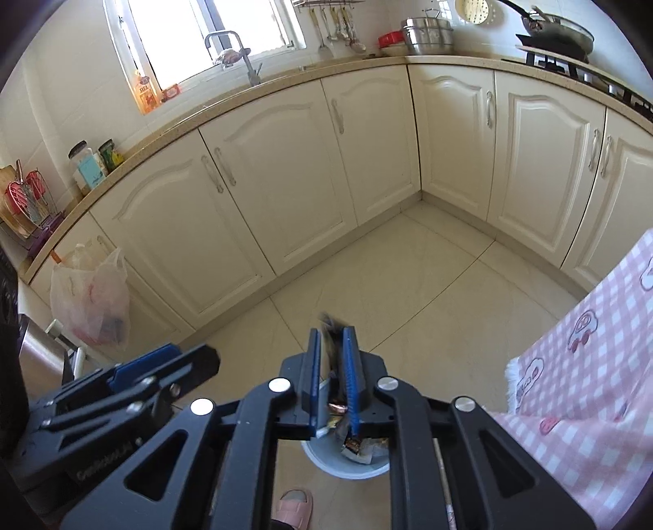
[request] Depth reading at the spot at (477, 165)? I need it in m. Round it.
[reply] about 0.83 meters
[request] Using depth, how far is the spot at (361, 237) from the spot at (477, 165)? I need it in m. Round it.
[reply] about 0.63 meters
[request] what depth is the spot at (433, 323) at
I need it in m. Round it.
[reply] about 0.82 meters
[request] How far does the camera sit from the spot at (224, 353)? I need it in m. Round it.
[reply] about 0.94 meters
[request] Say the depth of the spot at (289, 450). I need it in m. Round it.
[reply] about 0.64 meters
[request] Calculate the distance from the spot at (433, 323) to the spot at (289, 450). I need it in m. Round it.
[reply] about 0.64 meters
